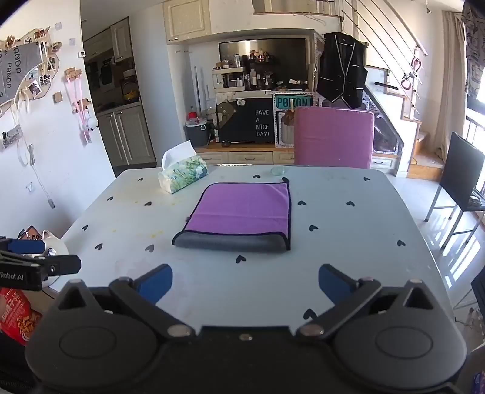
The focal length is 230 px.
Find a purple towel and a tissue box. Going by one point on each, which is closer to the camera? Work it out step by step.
Purple towel: pixel (233, 216), depth ≈ 65.9 cm
Tissue box: pixel (189, 170), depth ≈ 80.8 cm
Depths: 65.9 < 80.8
Answer: purple towel
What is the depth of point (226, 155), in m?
2.432
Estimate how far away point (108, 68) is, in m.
2.296
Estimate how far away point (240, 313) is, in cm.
41.7
